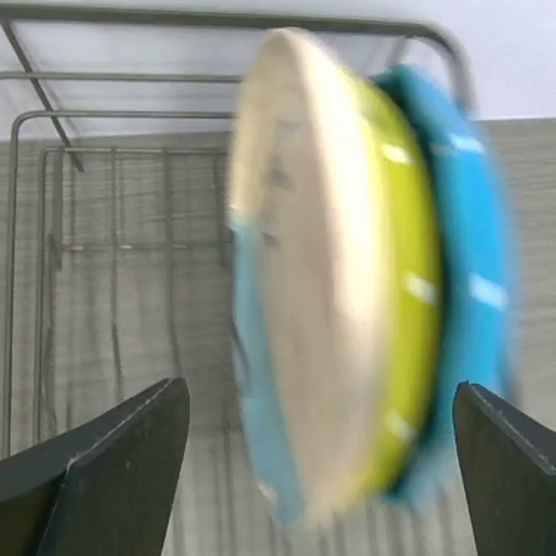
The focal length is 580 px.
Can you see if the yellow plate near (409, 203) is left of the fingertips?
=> No.
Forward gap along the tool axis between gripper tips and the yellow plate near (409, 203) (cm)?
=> Still 6.6 centimeters.
